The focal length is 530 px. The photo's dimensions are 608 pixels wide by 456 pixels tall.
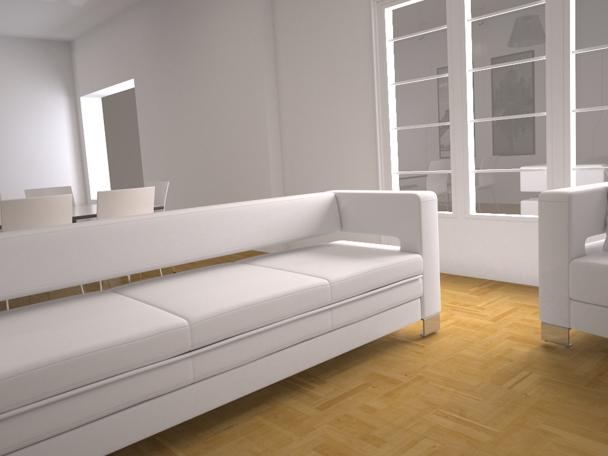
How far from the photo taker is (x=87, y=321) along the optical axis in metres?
1.99

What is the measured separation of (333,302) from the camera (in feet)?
8.21

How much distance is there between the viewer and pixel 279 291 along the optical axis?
229cm

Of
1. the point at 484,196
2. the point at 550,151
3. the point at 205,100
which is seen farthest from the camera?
the point at 205,100

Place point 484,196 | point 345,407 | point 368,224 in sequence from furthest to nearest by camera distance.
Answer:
point 484,196
point 368,224
point 345,407

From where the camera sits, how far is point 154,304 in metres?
2.20

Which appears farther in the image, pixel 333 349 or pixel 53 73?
pixel 53 73

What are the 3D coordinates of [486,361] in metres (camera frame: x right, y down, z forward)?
(0.93, 0.74, 2.69)

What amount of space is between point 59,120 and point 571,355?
9657 mm

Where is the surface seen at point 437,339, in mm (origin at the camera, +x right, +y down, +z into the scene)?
(771, 708, 3033)

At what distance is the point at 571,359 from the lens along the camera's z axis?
2.65 m

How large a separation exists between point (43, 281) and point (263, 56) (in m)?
4.22

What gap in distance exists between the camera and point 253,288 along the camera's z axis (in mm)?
2339

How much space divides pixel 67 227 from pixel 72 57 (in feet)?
29.1

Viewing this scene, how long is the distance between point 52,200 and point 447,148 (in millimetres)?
3154

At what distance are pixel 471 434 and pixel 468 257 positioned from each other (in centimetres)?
258

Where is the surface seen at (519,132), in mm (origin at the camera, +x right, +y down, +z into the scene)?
(1652, -645, 4029)

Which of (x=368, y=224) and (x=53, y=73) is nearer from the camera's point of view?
(x=368, y=224)

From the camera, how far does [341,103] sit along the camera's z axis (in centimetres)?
528

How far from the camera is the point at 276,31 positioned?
231 inches

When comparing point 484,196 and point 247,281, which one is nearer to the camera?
point 247,281

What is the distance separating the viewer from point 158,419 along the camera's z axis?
1.92 metres

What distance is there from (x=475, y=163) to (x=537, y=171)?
1.70 feet
